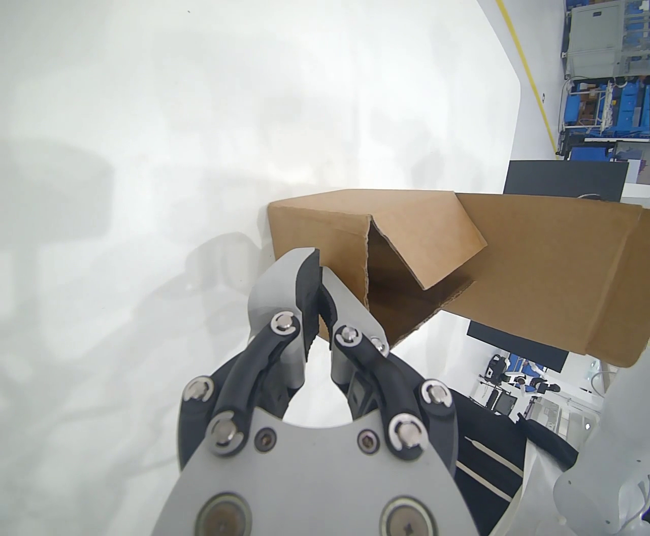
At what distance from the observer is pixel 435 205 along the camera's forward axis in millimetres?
123

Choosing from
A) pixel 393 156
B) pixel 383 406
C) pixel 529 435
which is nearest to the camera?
pixel 383 406

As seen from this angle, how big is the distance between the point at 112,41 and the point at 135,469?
0.224 meters

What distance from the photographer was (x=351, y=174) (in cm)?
19.9

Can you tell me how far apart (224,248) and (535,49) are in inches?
173.87

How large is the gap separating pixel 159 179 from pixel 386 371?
0.131m

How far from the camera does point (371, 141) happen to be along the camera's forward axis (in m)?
0.205

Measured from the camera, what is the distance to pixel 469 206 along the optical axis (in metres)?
0.133

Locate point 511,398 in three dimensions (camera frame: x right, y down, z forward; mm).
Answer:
(4000, 2610, 4722)

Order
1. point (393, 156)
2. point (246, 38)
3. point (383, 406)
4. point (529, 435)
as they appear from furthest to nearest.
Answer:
1. point (529, 435)
2. point (393, 156)
3. point (246, 38)
4. point (383, 406)

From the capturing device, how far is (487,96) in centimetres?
32.9

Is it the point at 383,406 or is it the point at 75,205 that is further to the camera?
the point at 75,205

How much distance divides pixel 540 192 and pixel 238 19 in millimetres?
1118

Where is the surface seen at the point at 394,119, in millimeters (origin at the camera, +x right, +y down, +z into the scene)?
(71, -139, 217)

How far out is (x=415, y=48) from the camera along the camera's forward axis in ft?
0.693

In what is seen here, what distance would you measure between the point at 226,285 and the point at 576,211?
0.604ft

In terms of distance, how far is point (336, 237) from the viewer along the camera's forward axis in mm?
114

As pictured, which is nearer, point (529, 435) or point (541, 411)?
point (529, 435)

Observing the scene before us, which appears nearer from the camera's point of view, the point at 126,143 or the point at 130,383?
the point at 126,143

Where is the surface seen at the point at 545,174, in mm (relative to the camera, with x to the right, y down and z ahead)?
(818, -345, 814)

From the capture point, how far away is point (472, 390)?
4812mm

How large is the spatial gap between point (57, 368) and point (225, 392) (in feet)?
0.337

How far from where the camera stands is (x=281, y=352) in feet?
0.262
